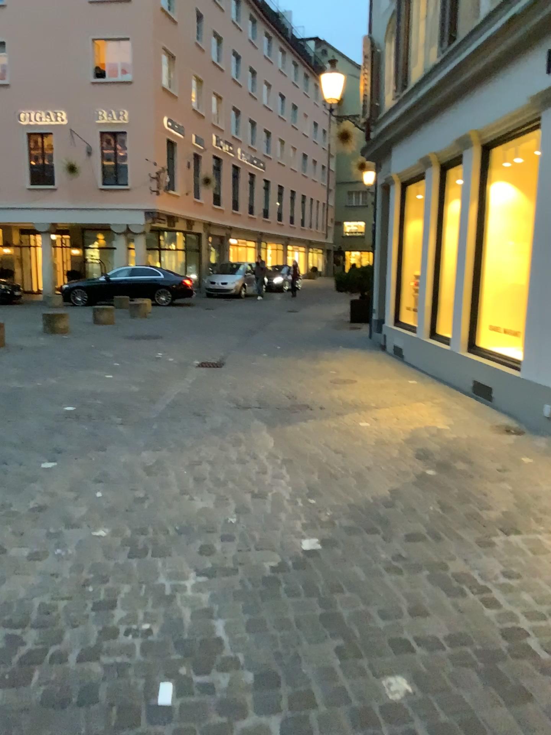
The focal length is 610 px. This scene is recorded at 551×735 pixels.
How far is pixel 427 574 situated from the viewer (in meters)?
2.60

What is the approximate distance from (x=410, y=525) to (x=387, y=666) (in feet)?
3.74

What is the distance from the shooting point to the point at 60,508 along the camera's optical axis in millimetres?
3336

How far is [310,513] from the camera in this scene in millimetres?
3254

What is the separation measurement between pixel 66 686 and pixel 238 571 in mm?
891

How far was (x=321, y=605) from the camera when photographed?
7.78ft

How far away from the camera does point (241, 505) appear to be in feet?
11.1

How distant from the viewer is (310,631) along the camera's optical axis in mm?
2207

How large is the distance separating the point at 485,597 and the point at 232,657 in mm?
1053

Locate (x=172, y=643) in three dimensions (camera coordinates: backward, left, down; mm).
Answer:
(-2137, 360, 999)

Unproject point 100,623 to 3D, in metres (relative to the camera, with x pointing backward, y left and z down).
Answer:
(-2.26, 0.65, 0.98)

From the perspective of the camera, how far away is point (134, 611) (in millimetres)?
2332

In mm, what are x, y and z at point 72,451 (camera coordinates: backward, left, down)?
(-4320, 1443, 650)

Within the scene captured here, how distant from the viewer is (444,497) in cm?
348

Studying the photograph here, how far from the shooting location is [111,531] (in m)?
3.05
